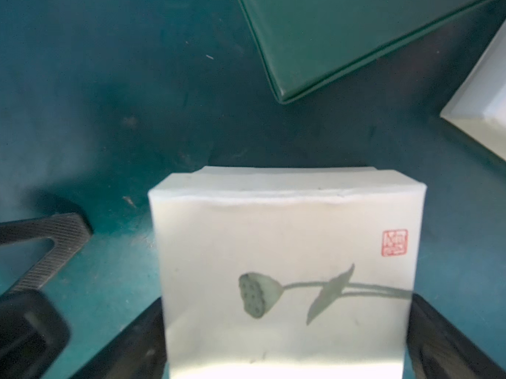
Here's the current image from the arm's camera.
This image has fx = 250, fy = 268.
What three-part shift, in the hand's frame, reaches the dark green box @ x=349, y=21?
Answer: Right by 21mm / up by 94mm / forward by 31mm
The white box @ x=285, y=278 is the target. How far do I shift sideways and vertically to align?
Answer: Right by 1mm / up by 25mm
